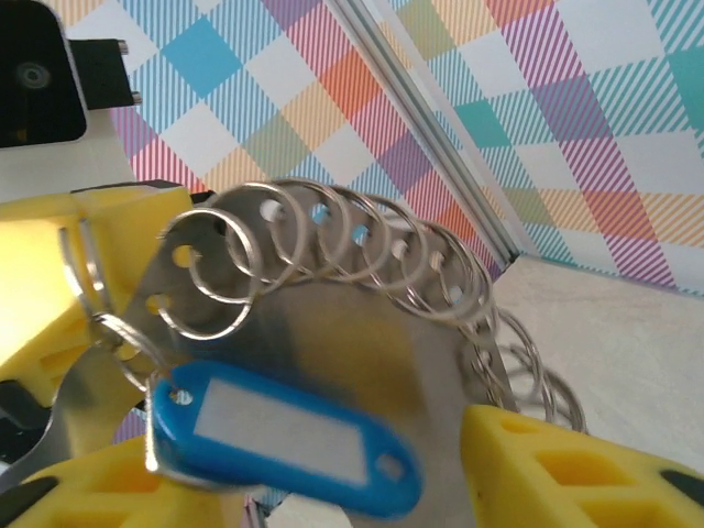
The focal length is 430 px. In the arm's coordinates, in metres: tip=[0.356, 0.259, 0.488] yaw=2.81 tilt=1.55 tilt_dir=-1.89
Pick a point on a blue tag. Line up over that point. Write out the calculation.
Blue tag: pixel (238, 426)
Where the gripper would land: (353, 428)
Error right in the image ~ -0.003 m
Error up in the image ~ -0.020 m
Image right, in the arm's axes = (cos(yaw), sin(yaw)) = (cos(2.81), sin(2.81)) = (-0.946, 0.326)
Image up, in the arm's axes = (-sin(yaw), cos(yaw)) = (-0.326, -0.946)
Move = error right * image right + error up * image up = -0.003 * (-0.946, 0.326) + (-0.020) * (-0.326, -0.946) = (0.009, 0.018) m
Target = tip + move = (0.356, 0.259) + (0.009, 0.018) = (0.365, 0.277) m
Distance to move = sqrt(0.009**2 + 0.018**2) = 0.02012 m
Lined up already (within 0.02 m)? 0.02012 >= 0.02, so no
